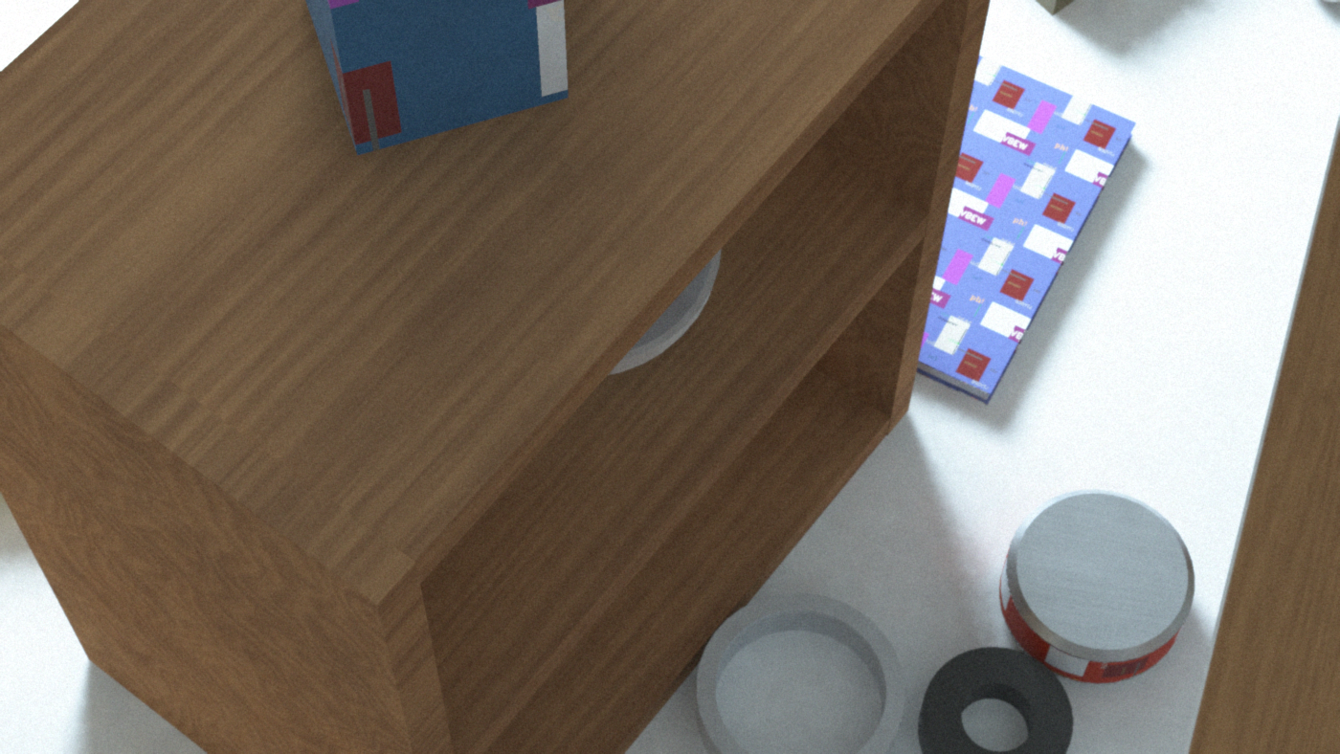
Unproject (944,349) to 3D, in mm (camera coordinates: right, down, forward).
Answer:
(132, -13, 1194)

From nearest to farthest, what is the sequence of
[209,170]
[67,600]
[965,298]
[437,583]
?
1. [209,170]
2. [437,583]
3. [67,600]
4. [965,298]

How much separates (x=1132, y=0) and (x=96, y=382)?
28.23 inches

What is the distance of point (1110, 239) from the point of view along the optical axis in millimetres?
1239

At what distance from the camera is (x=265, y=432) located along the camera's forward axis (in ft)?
2.488

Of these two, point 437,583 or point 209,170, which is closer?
point 209,170

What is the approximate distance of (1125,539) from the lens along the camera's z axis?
112.1cm

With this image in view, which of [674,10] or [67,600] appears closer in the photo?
[674,10]

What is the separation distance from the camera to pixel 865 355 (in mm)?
1139

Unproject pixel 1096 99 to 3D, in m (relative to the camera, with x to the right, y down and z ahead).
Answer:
(0.220, -0.143, 1.279)

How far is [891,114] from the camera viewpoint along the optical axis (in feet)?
3.195

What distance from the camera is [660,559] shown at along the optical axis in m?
1.134

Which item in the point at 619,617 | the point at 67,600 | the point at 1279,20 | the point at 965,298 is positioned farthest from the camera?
the point at 1279,20

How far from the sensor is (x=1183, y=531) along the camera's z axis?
3.813 feet

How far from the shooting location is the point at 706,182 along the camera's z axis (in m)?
0.803

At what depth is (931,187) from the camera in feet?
3.262

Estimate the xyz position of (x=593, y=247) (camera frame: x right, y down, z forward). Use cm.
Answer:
(-2.4, -4.1, 79.1)

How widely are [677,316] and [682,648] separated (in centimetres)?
20.5

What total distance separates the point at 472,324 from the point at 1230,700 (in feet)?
4.212

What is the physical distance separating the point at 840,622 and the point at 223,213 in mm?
421

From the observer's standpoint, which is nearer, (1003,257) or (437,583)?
(437,583)

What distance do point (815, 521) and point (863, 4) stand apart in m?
0.378

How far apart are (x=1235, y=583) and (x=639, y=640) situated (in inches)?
38.61
